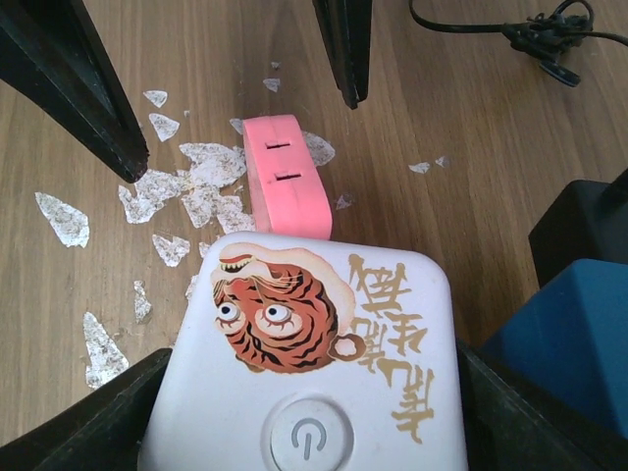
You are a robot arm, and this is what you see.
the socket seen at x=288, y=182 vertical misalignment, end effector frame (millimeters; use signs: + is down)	-39
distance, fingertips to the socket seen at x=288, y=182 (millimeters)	49
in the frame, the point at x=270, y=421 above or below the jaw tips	below
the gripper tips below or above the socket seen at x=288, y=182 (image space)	below
